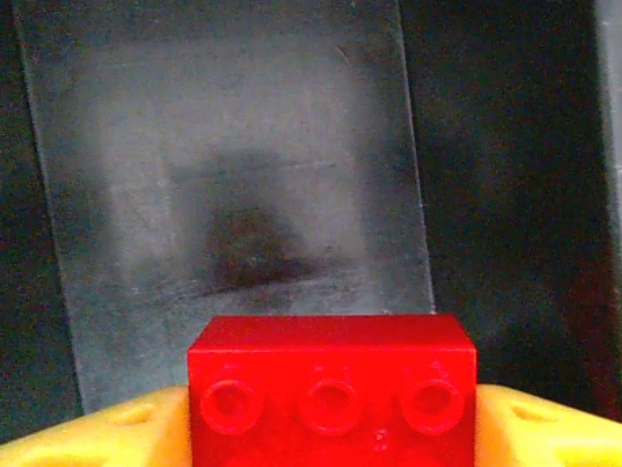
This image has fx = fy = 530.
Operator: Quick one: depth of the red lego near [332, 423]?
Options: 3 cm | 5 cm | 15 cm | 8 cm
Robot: 8 cm
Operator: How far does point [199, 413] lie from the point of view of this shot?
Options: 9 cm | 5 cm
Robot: 9 cm
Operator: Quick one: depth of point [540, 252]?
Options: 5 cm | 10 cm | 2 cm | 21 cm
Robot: 10 cm
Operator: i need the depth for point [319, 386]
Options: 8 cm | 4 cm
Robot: 8 cm
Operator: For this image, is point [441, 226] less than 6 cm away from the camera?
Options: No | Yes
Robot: No
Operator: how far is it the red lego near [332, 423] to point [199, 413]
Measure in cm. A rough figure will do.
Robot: 2 cm.
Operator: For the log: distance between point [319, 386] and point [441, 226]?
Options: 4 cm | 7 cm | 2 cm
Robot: 7 cm
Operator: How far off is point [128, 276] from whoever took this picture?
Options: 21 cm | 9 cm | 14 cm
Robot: 14 cm
